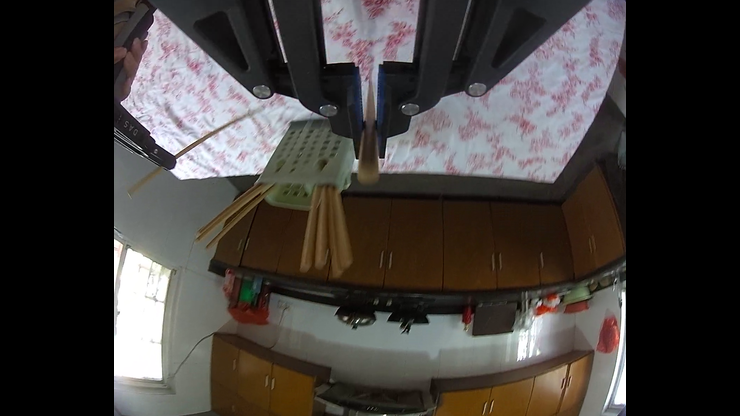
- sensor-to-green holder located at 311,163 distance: 28.3 cm
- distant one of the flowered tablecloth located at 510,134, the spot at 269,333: the spot at 269,333
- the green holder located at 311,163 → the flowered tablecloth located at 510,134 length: 32.3 cm
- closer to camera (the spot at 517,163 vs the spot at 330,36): the spot at 330,36
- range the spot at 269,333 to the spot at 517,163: 225.6 cm
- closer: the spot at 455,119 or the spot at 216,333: the spot at 455,119
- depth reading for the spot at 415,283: 124.7 cm
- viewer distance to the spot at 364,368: 145.4 cm
